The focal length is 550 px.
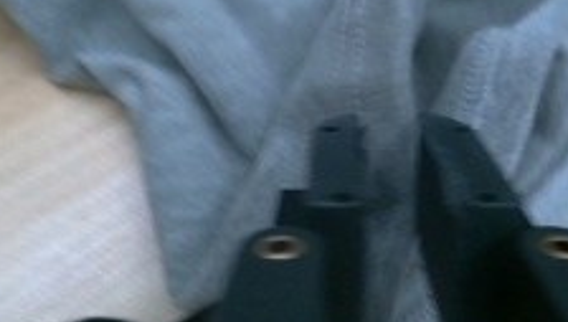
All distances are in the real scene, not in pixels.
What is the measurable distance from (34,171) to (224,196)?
0.054 metres

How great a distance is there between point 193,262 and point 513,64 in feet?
0.260

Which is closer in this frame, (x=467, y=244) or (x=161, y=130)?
(x=467, y=244)

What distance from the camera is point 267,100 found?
0.129 meters

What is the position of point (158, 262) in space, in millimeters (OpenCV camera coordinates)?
(-28, 23, 131)

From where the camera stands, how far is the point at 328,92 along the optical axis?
0.107 m

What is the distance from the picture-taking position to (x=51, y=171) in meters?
0.149

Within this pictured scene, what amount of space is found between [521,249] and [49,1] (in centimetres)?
12.6

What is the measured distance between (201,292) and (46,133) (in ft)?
0.233

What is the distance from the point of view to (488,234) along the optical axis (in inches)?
2.95

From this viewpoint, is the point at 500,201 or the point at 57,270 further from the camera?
the point at 57,270

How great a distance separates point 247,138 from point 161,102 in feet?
0.083

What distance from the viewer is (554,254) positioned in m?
0.067

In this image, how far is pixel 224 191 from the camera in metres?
0.130

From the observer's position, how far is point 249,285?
6.6 centimetres

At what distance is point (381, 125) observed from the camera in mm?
101

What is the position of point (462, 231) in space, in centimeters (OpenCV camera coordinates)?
(2.5, 1.0, 7.5)

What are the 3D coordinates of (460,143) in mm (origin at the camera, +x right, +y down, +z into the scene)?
(30, -3, 90)

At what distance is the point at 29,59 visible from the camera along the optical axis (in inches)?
6.47
